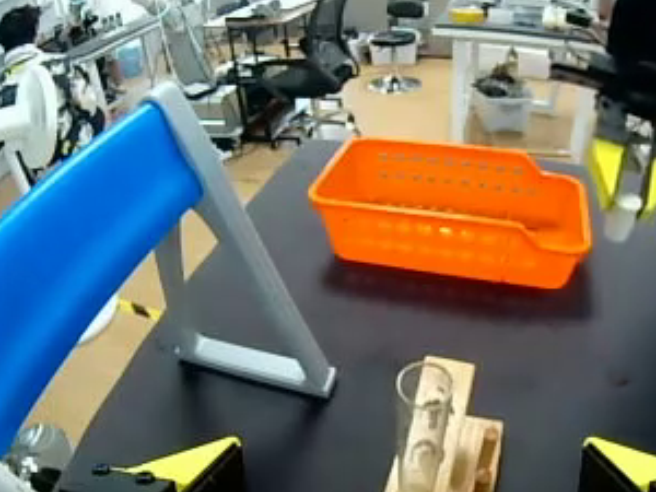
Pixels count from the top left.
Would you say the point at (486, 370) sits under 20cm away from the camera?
No.
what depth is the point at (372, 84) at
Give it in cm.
Approximately 326.9cm.
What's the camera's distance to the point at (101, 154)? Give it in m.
Looks like 0.225m.
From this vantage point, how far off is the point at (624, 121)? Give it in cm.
Roughly 24.0cm.
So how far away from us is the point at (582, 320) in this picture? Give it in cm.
Its depth is about 41.5cm.
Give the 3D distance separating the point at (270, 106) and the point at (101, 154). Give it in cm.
~260.0cm
